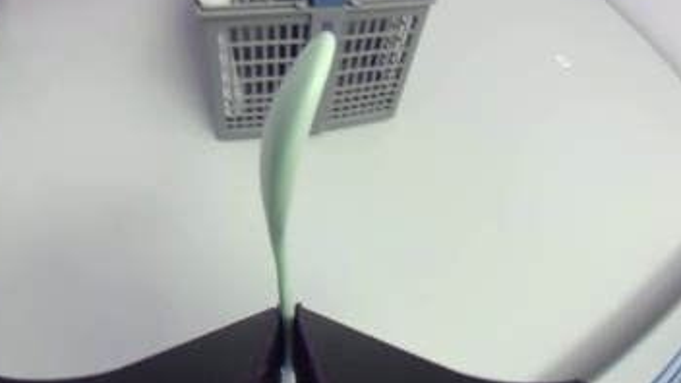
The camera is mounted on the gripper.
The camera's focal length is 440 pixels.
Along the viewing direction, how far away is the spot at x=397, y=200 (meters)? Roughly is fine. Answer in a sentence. From the lens, the spot at x=397, y=200 is about 0.32 meters away.
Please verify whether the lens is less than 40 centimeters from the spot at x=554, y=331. yes
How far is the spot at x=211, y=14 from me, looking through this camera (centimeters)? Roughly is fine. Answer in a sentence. Looking through the camera, the spot at x=211, y=14 is about 22 centimeters away.
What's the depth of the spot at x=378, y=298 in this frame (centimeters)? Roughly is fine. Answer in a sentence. In this image, the depth of the spot at x=378, y=298 is roughly 27 centimeters.
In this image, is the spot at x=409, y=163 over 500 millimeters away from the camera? no
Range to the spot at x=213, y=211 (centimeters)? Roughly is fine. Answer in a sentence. The distance between the lens and the spot at x=213, y=211 is 29 centimeters.
